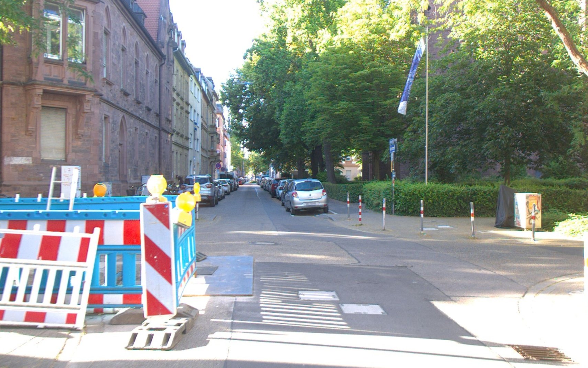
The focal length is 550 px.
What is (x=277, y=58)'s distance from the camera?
137 ft

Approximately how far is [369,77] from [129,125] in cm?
1386

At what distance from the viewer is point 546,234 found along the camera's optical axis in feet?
52.6

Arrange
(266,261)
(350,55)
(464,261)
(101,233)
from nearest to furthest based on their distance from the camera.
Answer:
(101,233)
(266,261)
(464,261)
(350,55)

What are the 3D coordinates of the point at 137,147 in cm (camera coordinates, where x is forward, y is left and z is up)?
(3212, 898, 200)

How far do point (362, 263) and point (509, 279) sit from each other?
241cm

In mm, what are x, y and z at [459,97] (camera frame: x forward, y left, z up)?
(24417, -7402, 3669)

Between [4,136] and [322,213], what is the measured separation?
12.7 metres

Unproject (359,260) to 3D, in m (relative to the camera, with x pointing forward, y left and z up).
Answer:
(10.14, -1.21, -1.33)

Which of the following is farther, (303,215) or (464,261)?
(303,215)

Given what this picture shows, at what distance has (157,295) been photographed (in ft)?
17.1

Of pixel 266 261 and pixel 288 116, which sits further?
pixel 288 116

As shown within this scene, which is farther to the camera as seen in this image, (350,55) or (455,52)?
(350,55)

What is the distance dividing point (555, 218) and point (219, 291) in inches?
546

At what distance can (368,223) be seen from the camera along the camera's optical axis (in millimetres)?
19158

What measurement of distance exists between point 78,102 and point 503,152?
1754cm

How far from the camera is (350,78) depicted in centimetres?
3106

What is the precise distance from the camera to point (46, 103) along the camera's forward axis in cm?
2162

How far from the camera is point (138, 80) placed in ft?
106

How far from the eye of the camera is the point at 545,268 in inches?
377

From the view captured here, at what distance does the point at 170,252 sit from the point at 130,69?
86.3 feet

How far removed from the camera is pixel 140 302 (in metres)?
5.83

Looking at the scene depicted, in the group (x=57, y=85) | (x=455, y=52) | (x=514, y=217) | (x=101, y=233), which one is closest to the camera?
(x=101, y=233)
